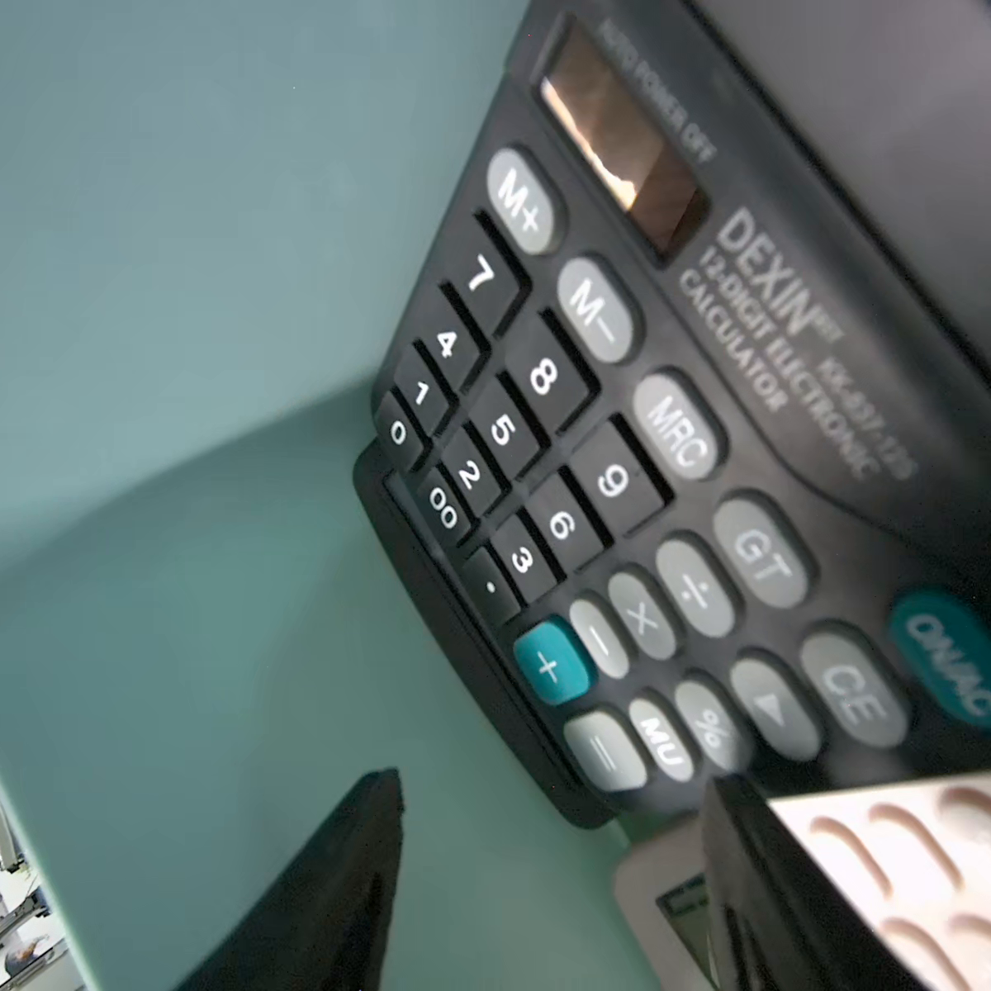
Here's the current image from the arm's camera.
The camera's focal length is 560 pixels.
<question>How far left or right, up or down, and forward or back must the fingertips move to reach the black calculator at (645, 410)? No need to be exact.</question>
<answer>12 millimeters right, 60 millimeters up and 16 millimeters forward in the gripper frame.</answer>
